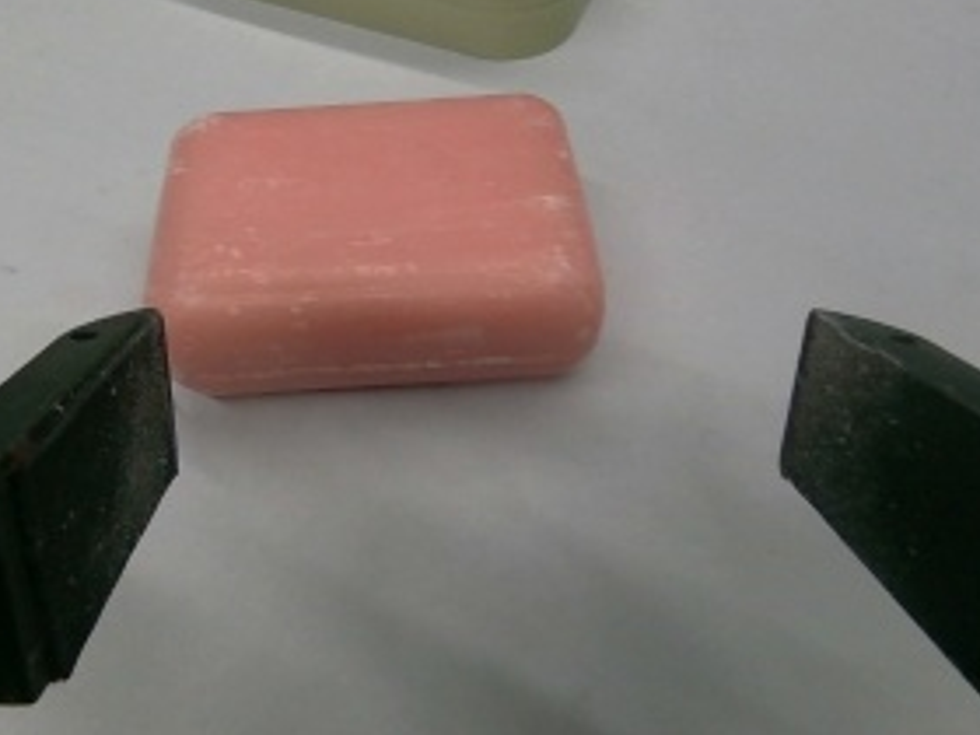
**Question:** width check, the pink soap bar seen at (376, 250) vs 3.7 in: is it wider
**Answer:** no

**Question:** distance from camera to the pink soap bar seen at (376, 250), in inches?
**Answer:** about 5.0 in

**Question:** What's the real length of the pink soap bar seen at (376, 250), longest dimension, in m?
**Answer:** about 0.074 m

